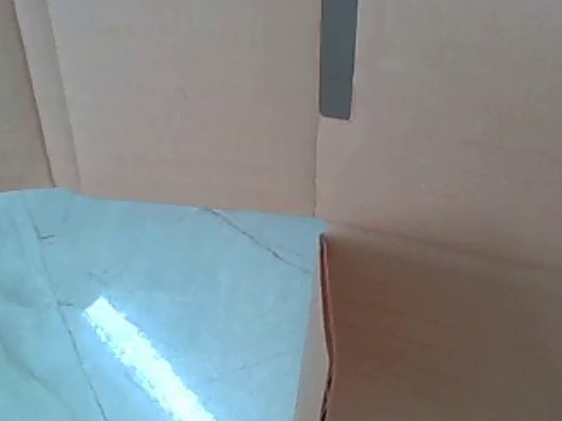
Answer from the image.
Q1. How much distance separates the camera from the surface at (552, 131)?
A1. About 0.106 meters.

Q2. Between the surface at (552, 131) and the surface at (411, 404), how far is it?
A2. I'd say 0.049 meters.

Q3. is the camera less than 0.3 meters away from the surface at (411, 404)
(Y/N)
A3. Y

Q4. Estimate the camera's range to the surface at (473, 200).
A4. The depth is 0.109 meters.

